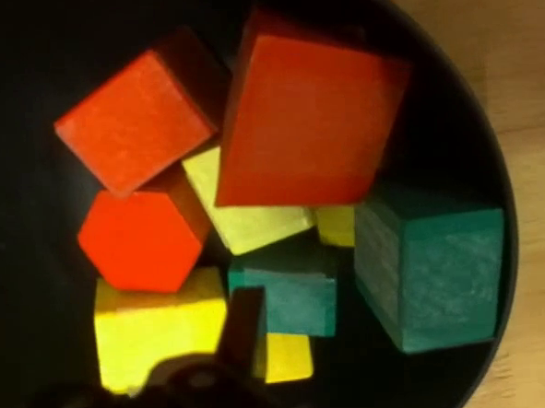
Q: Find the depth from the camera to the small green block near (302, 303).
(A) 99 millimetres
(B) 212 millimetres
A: (B) 212 millimetres
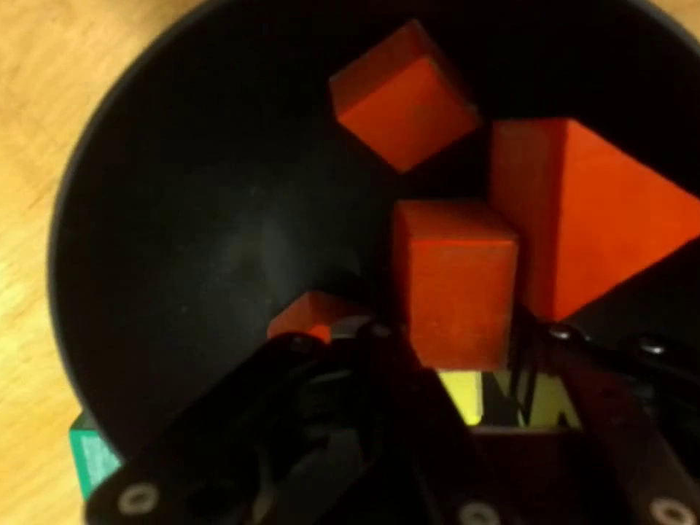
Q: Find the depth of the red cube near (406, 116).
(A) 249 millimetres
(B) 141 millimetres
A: (B) 141 millimetres
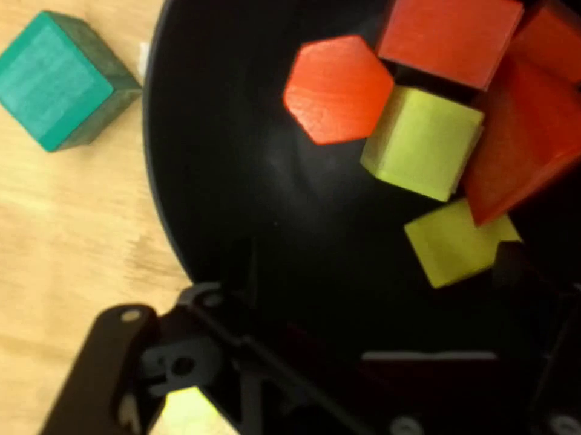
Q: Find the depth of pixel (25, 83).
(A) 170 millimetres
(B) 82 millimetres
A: (A) 170 millimetres
